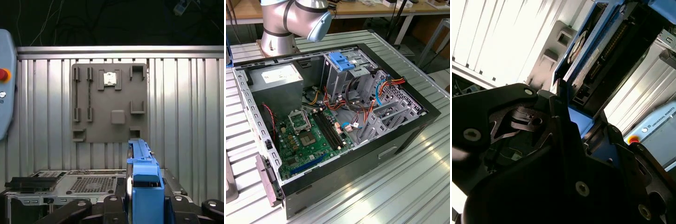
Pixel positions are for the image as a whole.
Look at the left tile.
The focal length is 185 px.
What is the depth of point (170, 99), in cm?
52.1
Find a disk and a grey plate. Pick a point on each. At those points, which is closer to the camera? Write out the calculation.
Disk: pixel (143, 184), depth ≈ 12.5 cm
Grey plate: pixel (109, 100), depth ≈ 50.9 cm
Compare the depths: 12.5 < 50.9
Answer: disk
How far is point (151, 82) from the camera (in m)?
0.521
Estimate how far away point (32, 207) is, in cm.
46.0
